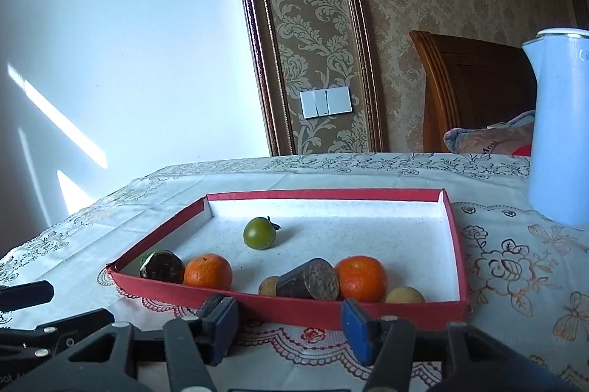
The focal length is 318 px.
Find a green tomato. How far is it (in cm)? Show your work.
Pixel: (259, 233)
Endpoints: (254, 249), (266, 217)
Span in pixels = √((266 − 254)² + (249 − 217)²) = 34 px
Physical span ≈ 3.6 cm
Depth = focal length × physical span ÷ span in pixels = 318 × 3.6 ÷ 34 = 33.7 cm
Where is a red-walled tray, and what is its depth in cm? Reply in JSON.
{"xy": [281, 304], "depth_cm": 21.5}
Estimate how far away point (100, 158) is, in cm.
93.1
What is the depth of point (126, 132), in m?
0.927
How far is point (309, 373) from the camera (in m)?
0.187
